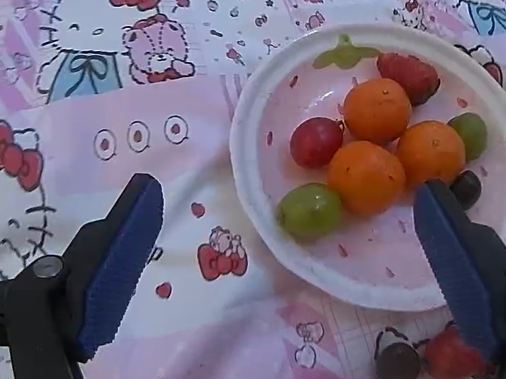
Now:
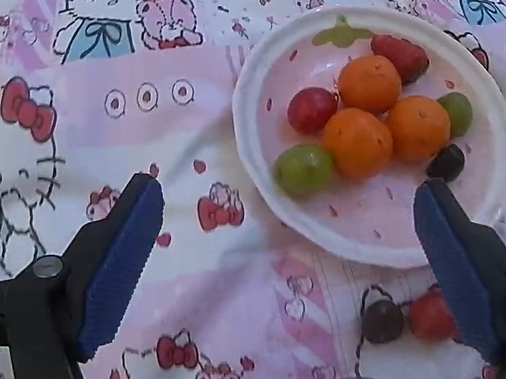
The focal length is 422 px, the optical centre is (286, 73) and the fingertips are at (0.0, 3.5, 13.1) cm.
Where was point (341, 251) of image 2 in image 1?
[351, 297]
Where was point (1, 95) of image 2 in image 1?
out of view
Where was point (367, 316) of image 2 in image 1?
[382, 359]
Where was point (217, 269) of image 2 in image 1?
[221, 322]
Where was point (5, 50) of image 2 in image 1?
out of view
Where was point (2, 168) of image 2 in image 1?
out of view
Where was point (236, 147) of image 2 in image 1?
[235, 188]
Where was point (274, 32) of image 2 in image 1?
[273, 56]
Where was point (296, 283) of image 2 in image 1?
[306, 330]
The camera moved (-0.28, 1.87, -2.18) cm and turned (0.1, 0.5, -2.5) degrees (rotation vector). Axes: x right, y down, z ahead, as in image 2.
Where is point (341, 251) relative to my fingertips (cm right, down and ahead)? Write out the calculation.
Same point in image 1: (351, 297)
Lens distortion: too large to triangulate
Estimated depth ≈ 20.6 cm
Right of the camera ≈ 2.9 cm
Down from the camera ≈ 9.3 cm
From the fingertips = (right, down, depth) − fingertips = (2.9, 9.3, 20.6) − (0.0, 3.5, 13.1) = (2.9, 5.8, 7.5) cm
If I closed now, would that point be between the fingertips? no
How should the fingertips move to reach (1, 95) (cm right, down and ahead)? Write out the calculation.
Same point in image 1: out of view, so can't triangulate
Estimated depth ≈ 22.4 cm
Right of the camera ≈ -18.2 cm
Down from the camera ≈ 1.4 cm
From the fingertips = (right, down, depth) − fingertips = (-18.2, 1.4, 22.4) − (0.0, 3.5, 13.1) = (-18.2, -2.1, 9.3) cm
If I closed now, would that point be between the fingertips? no
